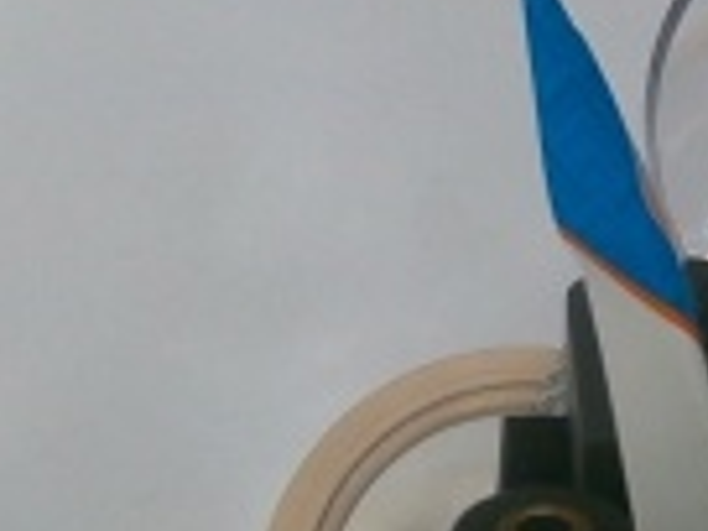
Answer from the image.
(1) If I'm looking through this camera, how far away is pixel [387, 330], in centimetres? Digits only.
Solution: 27.1
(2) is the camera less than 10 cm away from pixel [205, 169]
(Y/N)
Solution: N
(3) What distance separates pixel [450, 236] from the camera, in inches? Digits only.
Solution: 11.1
